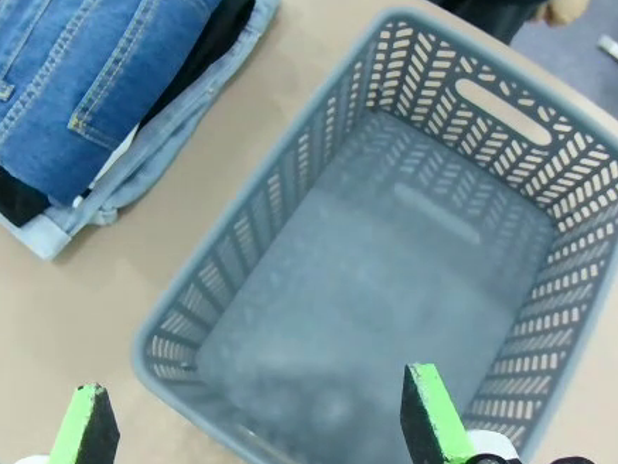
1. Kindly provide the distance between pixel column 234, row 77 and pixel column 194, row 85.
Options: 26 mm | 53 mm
53 mm
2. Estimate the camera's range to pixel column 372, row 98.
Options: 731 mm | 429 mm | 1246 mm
429 mm
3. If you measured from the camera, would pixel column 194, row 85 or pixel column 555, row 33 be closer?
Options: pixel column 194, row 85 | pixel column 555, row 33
pixel column 194, row 85
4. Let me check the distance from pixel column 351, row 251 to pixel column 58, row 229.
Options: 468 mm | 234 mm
234 mm
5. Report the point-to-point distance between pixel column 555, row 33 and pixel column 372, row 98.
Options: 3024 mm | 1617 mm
1617 mm
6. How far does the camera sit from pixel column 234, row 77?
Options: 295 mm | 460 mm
460 mm
